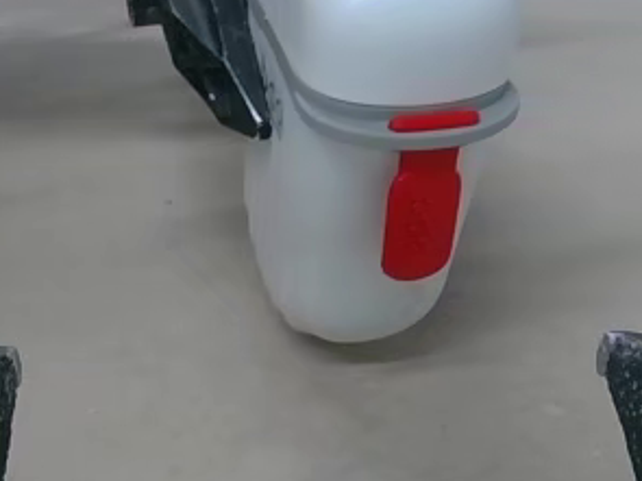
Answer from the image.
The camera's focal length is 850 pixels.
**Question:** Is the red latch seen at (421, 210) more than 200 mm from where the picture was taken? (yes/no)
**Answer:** no

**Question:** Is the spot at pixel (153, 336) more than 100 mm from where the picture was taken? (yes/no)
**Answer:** yes

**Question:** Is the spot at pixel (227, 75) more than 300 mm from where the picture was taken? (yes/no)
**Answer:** no

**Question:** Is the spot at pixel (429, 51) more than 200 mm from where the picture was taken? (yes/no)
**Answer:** no

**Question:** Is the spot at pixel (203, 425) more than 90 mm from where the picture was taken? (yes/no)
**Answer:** yes

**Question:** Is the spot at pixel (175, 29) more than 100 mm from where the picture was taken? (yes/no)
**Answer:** yes

